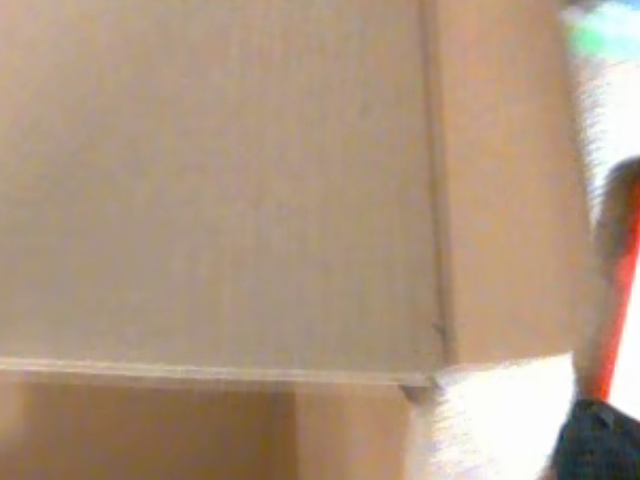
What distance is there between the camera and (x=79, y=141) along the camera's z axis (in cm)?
11.3

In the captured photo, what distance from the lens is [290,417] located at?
231 mm

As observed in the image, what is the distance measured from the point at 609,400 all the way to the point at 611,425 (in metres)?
0.173

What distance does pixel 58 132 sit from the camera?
11.2cm

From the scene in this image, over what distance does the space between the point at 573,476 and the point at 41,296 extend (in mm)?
82

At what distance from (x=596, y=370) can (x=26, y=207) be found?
20.1 centimetres

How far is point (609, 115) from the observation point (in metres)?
0.221

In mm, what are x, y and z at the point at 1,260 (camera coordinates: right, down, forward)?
(-52, 3, 108)

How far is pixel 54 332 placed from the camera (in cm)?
10.8

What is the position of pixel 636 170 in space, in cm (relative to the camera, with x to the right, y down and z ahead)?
(9.8, -2.2, 22.9)

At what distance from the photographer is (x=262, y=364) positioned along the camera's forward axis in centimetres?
11.4

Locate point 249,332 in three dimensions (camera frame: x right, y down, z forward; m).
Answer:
(-0.012, 0.015, 0.115)

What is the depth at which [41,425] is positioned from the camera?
21.5 cm

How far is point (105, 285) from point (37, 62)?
0.041m

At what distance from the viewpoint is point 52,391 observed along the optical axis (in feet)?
0.697

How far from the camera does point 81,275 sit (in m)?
0.110
